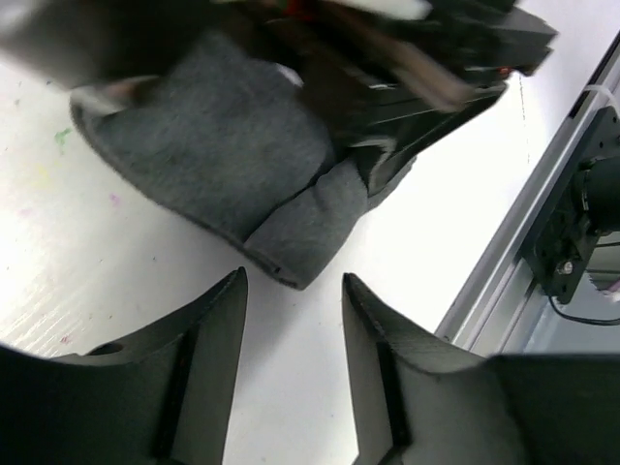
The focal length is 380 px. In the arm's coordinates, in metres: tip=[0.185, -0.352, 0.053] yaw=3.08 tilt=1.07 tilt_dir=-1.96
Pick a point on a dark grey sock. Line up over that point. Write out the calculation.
Dark grey sock: at (225, 149)
Spot straight below the gripper: (253, 278)
Offset right in the image ≈ -0.018 m
Offset up in the image ≈ 0.060 m
Image right, in the arm's axes = (cos(yaw), sin(yaw)) = (cos(3.08), sin(3.08)) = (-0.998, 0.062)
Image up, in the arm's axes = (-sin(yaw), cos(yaw)) = (-0.062, -0.998)
Move = offset right × image right + offset up × image up = -0.018 × (-0.998, 0.062) + 0.060 × (-0.062, -0.998) = (0.014, -0.061) m
New position = tip + move = (0.185, -0.352) + (0.014, -0.061) = (0.199, -0.413) m
Distance to move = √(0.014² + (-0.061)²) = 0.063 m
Lined up before moving (within 0.02 m)? 0.063 ≥ 0.02, so no
